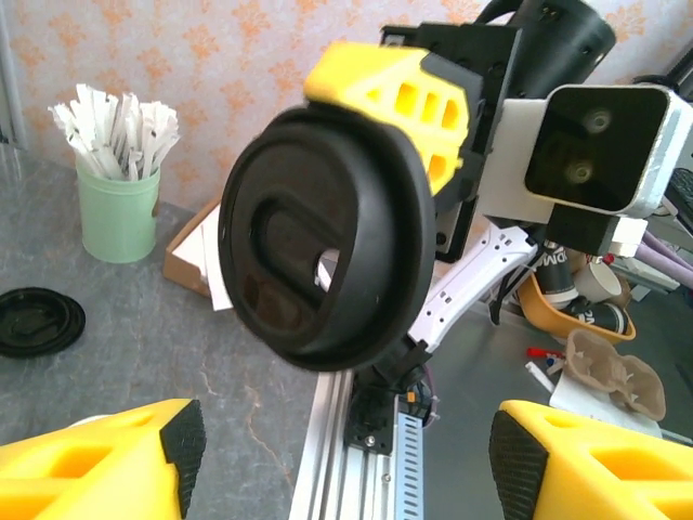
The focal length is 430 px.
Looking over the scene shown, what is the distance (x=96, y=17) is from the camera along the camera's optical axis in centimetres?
66.7

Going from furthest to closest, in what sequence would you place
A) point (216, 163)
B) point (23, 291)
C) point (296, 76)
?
point (216, 163) → point (296, 76) → point (23, 291)

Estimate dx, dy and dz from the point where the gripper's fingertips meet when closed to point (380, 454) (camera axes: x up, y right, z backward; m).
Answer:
(-0.231, 0.053, -0.489)

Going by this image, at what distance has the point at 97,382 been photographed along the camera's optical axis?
52.5 centimetres

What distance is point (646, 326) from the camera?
1.105m

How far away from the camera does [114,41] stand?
686 millimetres

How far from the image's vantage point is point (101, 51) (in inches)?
27.54

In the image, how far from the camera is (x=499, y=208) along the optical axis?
7.53 inches

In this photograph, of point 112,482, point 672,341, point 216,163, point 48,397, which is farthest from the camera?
point 672,341

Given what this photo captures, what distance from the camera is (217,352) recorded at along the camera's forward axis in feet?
2.008

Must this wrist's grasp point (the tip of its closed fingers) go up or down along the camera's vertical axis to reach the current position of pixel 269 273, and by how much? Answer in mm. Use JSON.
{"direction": "up", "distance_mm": 31}

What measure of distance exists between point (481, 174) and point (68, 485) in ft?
0.554

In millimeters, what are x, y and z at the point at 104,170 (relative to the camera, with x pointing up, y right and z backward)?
(120, -314, -561)

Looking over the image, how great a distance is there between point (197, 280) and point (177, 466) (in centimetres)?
60.6

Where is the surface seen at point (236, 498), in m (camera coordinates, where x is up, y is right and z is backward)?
(-0.274, -0.121, -0.487)

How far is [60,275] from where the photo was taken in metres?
0.613

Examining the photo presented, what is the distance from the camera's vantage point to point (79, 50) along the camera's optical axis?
0.703 meters

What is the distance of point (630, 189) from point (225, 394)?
0.539 m

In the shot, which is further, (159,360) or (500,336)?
(500,336)

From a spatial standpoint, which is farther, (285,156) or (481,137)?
(481,137)

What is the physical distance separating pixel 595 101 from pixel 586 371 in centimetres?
75.2

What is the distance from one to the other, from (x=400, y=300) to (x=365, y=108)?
0.058 meters

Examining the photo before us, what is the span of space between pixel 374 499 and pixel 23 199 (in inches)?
27.81

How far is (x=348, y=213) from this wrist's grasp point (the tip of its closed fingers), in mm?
51

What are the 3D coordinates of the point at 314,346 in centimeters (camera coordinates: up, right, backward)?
(-2.4, -0.8, -12.3)

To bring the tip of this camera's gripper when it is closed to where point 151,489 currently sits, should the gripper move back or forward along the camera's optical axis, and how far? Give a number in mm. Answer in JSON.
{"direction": "back", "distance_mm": 22}

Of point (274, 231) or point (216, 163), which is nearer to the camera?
point (274, 231)
